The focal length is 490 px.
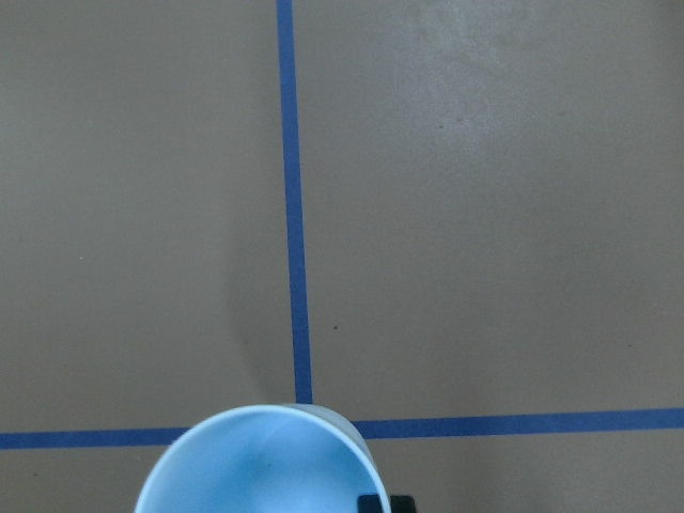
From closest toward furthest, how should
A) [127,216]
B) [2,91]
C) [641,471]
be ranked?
[641,471]
[127,216]
[2,91]

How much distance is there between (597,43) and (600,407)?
0.648 ft

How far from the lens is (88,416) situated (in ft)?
0.998

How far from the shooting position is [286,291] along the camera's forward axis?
29.0 centimetres

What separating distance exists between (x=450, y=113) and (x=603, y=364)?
15.9 cm

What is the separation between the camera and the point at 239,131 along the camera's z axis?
0.305 meters

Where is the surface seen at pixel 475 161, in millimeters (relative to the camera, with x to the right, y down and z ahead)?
(75, -52, 278)

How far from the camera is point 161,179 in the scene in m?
0.311

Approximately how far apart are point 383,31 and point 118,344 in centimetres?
25.0

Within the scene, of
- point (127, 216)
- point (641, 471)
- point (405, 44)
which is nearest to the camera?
point (641, 471)

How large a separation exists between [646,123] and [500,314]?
12.9 cm

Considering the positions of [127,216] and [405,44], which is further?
[127,216]

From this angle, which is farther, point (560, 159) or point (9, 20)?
point (9, 20)

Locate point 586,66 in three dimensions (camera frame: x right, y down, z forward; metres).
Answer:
(0.135, -0.104, 0.272)

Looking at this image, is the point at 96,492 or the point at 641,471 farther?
the point at 96,492

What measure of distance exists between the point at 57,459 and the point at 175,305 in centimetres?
12.2

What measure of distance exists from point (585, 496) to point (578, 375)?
2.40 inches

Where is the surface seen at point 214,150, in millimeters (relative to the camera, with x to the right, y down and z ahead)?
(-80, -65, 307)

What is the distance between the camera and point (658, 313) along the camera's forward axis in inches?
10.01

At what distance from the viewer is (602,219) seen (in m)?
0.263

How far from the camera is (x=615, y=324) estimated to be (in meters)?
0.257

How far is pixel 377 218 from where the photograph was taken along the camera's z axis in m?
0.285

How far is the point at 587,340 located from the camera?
259 millimetres
